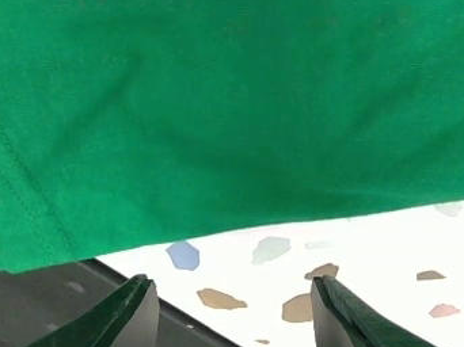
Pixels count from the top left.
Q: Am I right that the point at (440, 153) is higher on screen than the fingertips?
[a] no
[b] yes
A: b
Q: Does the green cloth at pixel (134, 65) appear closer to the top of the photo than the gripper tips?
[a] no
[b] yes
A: b
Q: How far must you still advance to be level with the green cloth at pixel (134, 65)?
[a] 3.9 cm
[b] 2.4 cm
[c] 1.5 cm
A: a
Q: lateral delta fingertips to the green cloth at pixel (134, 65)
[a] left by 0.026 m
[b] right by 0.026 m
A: a
